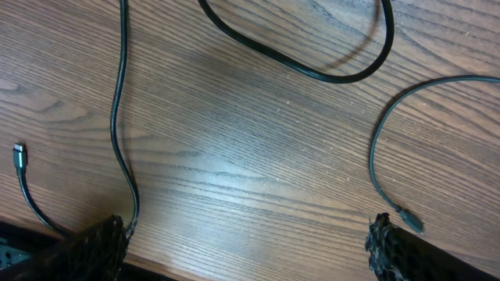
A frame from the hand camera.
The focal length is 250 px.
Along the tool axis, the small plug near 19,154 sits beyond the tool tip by 0.165 meters.
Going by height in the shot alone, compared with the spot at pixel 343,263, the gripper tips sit higher.
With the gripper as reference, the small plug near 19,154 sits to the left.
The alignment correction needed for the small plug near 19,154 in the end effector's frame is 0.249 meters left and 0.060 meters down.
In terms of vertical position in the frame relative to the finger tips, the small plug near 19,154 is further up.
